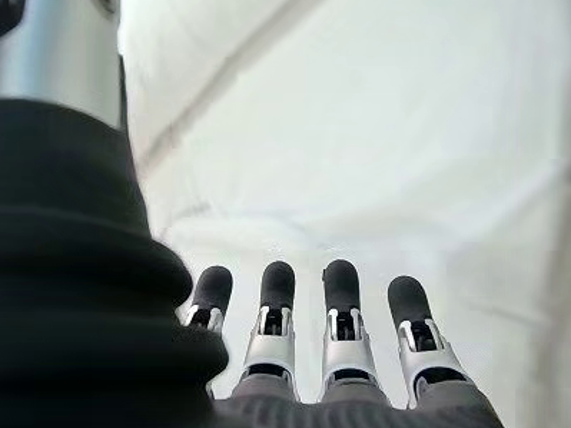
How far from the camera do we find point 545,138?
27.8cm

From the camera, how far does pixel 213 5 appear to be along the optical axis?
479 millimetres

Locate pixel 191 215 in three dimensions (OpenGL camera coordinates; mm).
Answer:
(-146, -1, -687)

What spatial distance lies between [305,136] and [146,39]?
26.6 centimetres

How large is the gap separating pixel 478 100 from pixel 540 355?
16.6 cm

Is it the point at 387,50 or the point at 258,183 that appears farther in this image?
the point at 258,183

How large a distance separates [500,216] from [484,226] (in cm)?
1.1

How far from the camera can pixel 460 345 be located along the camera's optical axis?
30.6 cm

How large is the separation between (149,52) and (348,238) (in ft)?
1.236

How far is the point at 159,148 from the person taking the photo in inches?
30.90

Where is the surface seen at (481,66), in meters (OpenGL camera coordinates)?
(0.132, 0.100, -0.306)

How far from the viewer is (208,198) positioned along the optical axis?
64.2 cm

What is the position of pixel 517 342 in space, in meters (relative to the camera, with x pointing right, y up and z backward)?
(0.142, -0.078, -0.286)

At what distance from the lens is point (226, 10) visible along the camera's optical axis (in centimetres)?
47.8

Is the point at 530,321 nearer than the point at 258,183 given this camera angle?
Yes

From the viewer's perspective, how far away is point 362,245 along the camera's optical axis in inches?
14.87

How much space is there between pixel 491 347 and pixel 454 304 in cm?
3.3

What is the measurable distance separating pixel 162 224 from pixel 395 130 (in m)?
0.537

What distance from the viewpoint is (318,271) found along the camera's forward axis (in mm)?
419

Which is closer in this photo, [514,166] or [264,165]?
[514,166]

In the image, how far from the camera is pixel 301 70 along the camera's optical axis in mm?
466
